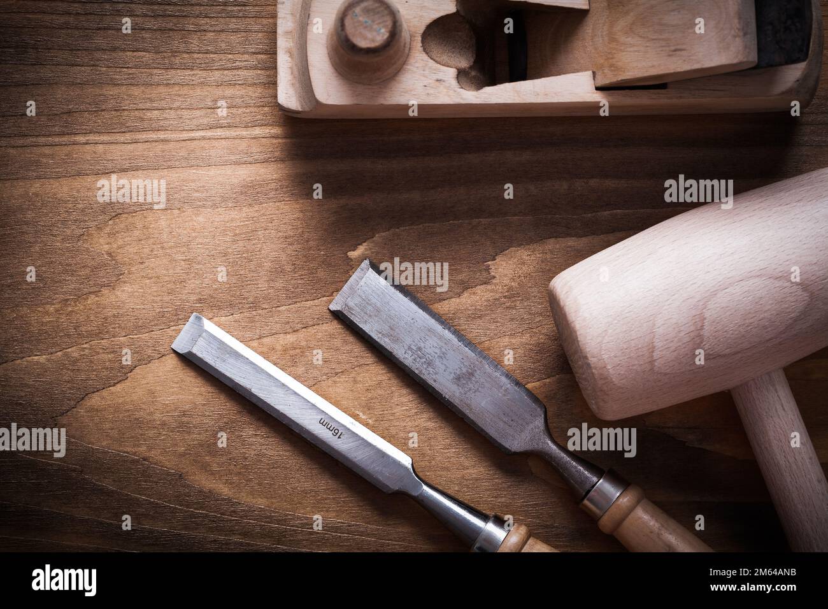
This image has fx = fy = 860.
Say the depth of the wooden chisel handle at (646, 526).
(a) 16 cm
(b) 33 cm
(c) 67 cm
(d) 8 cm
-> b
